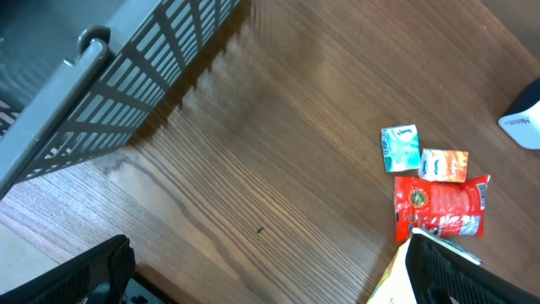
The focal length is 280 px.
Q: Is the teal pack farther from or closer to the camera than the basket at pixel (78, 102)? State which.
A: farther
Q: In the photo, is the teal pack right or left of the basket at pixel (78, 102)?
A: right
